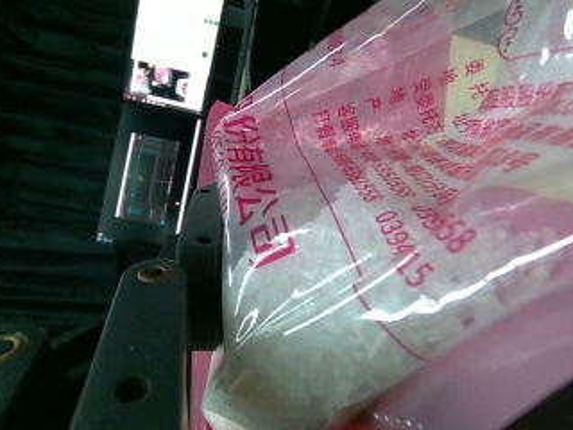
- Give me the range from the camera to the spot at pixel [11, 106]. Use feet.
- 5.4 feet
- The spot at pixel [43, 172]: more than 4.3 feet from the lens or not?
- yes
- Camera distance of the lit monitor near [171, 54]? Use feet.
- 5.3 feet
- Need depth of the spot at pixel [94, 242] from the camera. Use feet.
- 5.8 feet
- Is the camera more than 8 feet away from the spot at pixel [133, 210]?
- no
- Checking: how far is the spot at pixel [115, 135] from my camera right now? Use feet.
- 5.4 feet
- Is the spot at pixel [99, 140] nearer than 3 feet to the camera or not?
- no
